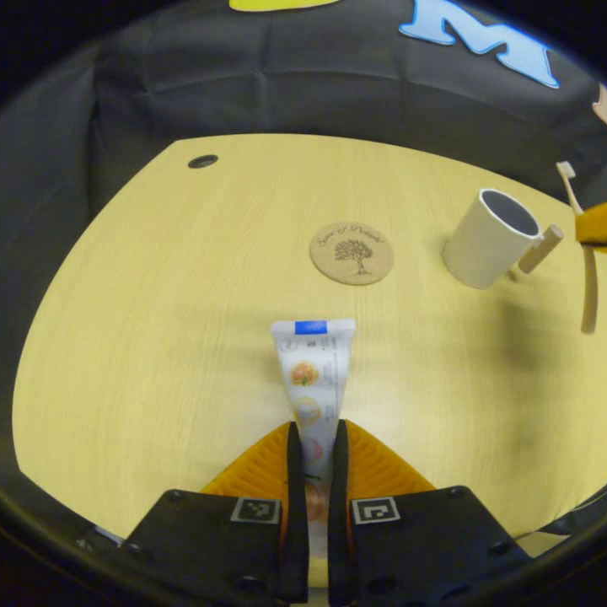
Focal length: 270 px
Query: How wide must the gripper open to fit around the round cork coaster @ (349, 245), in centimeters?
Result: 9.4 centimeters
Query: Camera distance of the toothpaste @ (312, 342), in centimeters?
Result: 11.3 centimeters
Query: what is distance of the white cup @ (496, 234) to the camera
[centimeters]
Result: 21.8 centimeters
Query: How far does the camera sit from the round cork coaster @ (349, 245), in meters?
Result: 0.299 meters
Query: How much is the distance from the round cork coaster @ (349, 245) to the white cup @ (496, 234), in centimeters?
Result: 16.4 centimeters
